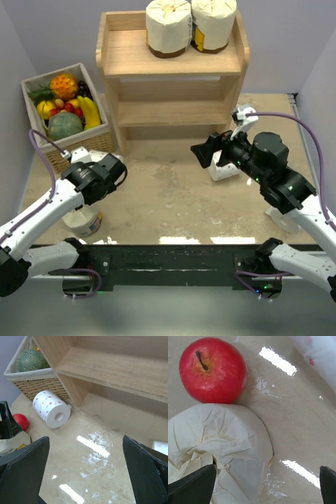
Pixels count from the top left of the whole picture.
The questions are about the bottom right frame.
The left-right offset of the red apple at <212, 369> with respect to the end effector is 2.4 inches to the left.
